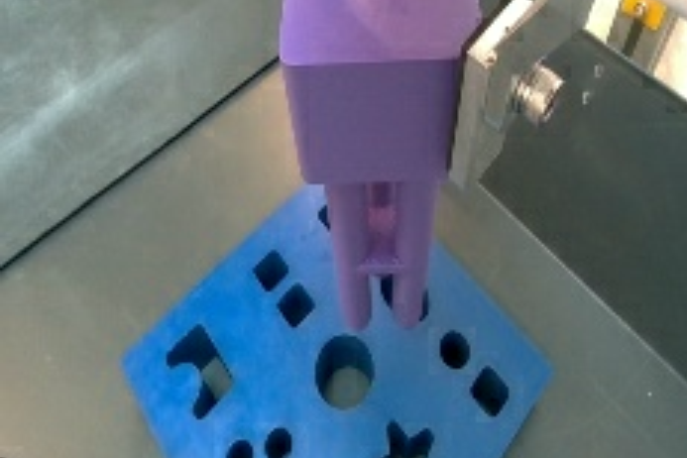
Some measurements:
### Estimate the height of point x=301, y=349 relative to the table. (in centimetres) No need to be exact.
5

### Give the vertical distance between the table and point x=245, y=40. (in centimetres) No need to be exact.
2

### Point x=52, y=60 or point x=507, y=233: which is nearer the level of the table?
point x=507, y=233

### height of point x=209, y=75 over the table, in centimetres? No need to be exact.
2

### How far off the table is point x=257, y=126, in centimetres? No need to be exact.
0

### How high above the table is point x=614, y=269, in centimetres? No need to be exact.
3

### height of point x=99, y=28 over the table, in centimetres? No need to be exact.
9

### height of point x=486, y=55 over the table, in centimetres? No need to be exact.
30

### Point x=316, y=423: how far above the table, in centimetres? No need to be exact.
5

